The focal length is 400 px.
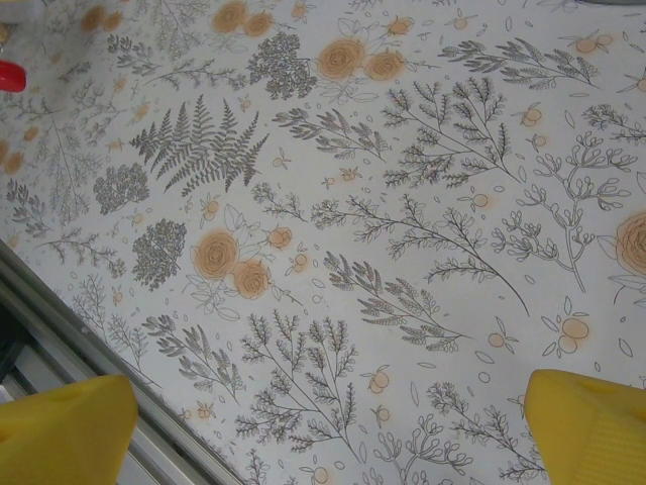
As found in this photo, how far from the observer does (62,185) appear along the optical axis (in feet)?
1.348

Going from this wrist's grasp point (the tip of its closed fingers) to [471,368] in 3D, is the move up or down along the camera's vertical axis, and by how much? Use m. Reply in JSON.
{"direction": "down", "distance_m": 0.039}

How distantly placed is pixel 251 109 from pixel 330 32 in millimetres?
97

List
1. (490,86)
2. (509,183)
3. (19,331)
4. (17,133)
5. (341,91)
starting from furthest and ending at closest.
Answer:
(17,133) > (19,331) > (341,91) > (490,86) > (509,183)

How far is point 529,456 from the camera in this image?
0.210m

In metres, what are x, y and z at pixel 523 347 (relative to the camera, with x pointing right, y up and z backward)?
(0.114, -0.061, -0.226)

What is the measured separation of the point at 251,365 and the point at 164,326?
8.7cm

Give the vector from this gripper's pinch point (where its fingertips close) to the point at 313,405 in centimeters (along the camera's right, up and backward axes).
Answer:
(-0.9, -7.1, -16.4)

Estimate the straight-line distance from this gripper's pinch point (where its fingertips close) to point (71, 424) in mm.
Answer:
53

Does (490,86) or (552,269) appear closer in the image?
(552,269)

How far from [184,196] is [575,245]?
0.985 ft

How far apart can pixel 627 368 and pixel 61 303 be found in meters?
0.439

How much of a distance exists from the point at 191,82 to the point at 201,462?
0.336 metres

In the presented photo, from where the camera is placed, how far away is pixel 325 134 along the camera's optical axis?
31.6 centimetres

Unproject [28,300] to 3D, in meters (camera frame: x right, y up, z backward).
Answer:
(-0.291, -0.057, -0.382)

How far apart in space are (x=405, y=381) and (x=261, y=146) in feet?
0.712

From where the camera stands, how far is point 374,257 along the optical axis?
0.272 meters

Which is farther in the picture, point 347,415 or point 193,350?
point 193,350

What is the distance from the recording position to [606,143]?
0.796ft

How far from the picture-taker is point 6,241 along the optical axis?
0.416 m

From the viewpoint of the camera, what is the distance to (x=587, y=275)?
22.6 cm

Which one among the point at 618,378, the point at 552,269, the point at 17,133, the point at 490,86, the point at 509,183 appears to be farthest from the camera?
the point at 17,133

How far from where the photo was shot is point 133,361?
31.6 cm

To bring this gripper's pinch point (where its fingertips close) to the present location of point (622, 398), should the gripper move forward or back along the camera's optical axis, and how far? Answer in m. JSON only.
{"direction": "back", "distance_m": 0.020}

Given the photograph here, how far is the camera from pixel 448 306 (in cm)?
24.7

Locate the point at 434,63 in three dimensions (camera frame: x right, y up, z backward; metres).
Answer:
(0.083, 0.137, -0.301)
